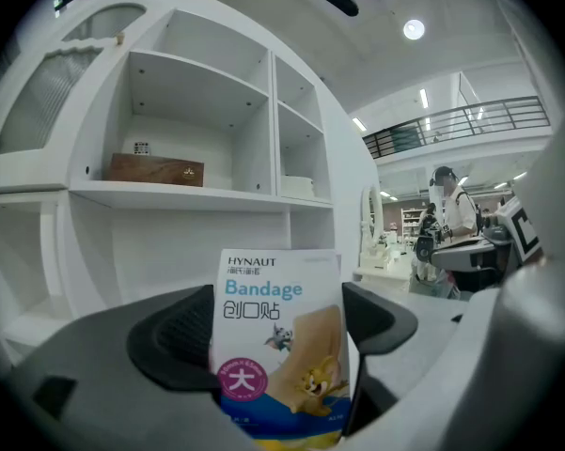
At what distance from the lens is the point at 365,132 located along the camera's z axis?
3.923 m

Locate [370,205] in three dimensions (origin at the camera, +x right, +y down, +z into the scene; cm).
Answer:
(112.4, -24.7, 162.2)

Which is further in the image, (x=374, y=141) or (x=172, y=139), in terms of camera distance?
(x=374, y=141)

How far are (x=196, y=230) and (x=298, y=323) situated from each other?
0.449 m

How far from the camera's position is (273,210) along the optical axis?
1.869ft

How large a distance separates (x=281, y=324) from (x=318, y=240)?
1.768 feet

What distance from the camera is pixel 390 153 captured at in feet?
10.084

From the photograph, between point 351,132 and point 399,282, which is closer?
point 399,282

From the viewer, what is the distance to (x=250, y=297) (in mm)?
76

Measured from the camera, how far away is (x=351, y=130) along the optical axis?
1339 millimetres

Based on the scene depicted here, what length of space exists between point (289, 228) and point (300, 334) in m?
0.630

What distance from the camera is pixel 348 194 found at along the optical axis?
1.111 meters

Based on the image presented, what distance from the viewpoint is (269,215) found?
62.1cm

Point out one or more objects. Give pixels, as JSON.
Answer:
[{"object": "package", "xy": [282, 356]}]

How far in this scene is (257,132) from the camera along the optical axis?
0.364 meters

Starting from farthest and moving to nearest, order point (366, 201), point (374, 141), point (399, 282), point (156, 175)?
1. point (374, 141)
2. point (366, 201)
3. point (399, 282)
4. point (156, 175)

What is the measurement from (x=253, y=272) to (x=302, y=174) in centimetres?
59.6

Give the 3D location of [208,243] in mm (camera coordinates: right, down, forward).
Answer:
(-249, 64, 442)
